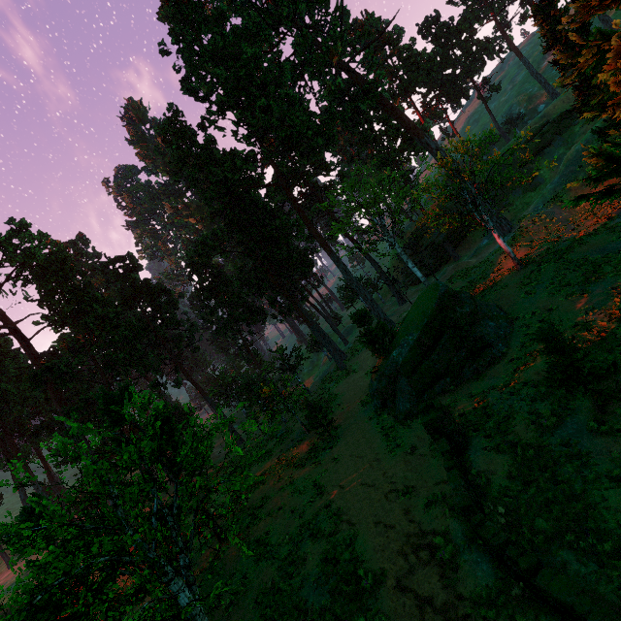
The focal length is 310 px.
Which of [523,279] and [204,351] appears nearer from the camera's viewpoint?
[523,279]

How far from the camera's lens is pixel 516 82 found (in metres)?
64.9

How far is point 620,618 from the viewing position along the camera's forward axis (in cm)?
553

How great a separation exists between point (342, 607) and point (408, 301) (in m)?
32.6

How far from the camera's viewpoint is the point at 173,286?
7325 centimetres

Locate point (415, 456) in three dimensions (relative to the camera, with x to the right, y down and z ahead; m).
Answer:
(5.37, 7.46, 15.85)

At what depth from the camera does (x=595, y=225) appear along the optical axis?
76.6ft

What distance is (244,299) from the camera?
138 ft

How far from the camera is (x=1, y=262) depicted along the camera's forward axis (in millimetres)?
33750

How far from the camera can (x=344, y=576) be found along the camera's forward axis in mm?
11477

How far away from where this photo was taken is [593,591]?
693 centimetres

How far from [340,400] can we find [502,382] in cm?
1466

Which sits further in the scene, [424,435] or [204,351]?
[204,351]

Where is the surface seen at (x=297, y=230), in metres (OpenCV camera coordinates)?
(-1.58, -9.67, 37.50)

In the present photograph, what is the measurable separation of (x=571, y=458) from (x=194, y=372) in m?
63.2

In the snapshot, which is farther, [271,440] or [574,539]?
[271,440]

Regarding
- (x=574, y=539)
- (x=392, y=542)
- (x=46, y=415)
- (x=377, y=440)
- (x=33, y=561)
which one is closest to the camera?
(x=574, y=539)

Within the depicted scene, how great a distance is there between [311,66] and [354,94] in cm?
1059

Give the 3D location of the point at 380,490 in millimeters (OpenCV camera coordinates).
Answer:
(3326, 8510, 14680)

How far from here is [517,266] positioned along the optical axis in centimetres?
2206

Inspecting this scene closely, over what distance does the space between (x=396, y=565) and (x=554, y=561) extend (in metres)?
5.08

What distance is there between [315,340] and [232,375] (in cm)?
1362

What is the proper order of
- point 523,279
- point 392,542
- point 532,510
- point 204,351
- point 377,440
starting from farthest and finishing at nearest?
point 204,351 → point 523,279 → point 377,440 → point 392,542 → point 532,510
